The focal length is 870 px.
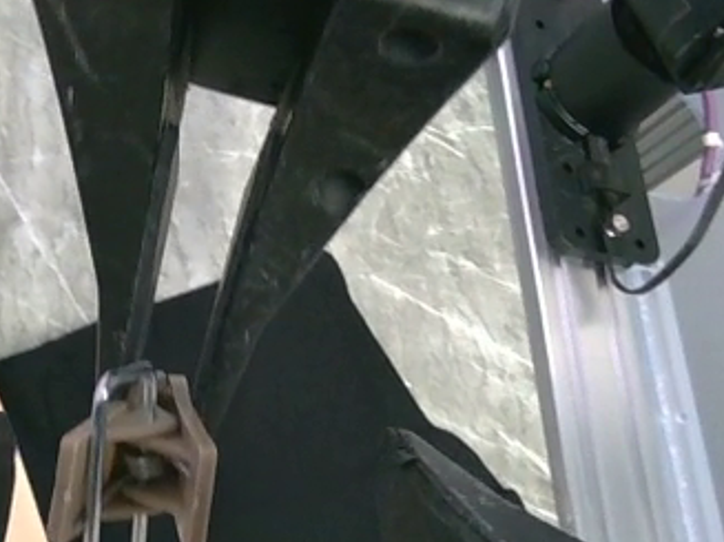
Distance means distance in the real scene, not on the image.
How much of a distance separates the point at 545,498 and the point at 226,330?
11.29 inches

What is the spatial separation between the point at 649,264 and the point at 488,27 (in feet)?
1.37

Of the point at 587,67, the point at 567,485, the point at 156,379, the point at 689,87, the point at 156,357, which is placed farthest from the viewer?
the point at 587,67

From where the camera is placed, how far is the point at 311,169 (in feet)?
0.44

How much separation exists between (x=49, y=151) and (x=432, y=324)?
0.632 ft

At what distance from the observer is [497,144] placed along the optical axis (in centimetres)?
49.7

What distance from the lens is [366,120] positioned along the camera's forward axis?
125 millimetres

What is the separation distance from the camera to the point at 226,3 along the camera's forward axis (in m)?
0.14

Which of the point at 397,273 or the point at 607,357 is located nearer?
the point at 397,273

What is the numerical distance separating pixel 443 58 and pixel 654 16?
1.179 feet

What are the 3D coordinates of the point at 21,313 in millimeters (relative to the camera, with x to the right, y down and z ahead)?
(-134, 16, 327)

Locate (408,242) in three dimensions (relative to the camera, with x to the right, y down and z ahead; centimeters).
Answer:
(2.1, -1.3, 43.6)

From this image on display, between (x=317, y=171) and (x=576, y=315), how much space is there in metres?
0.35

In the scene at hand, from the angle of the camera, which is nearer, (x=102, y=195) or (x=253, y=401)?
(x=102, y=195)

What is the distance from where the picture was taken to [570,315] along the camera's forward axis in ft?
1.52

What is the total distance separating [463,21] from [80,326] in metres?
0.27

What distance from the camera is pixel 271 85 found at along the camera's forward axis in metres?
0.18

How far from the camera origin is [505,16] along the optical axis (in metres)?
0.11

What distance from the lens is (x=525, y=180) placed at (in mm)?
493

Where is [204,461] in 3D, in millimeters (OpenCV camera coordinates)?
(-28, 34, 152)

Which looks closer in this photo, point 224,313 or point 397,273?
point 224,313

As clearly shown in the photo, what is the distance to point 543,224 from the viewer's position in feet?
1.58

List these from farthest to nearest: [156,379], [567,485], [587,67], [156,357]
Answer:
[587,67]
[567,485]
[156,357]
[156,379]
